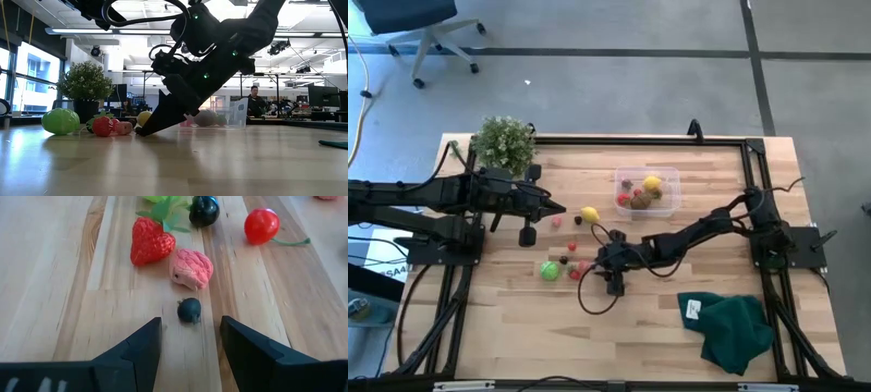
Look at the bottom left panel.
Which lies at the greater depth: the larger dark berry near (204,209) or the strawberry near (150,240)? The larger dark berry lies farther out.
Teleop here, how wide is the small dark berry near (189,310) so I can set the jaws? Best guess: 0.014 meters.
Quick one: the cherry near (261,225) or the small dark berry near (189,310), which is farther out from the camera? The farther one is the cherry.
